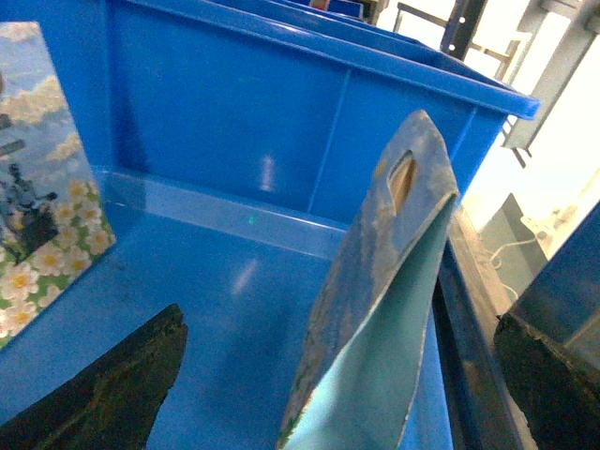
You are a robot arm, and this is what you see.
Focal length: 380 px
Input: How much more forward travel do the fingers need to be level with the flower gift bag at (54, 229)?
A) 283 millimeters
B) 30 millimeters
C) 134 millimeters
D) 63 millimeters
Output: C)
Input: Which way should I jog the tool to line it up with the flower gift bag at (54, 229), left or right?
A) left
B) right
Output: A)
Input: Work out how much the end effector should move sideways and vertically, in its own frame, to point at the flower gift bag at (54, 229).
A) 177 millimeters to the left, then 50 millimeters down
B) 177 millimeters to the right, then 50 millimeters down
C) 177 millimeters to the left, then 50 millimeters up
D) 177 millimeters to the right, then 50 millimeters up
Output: A)
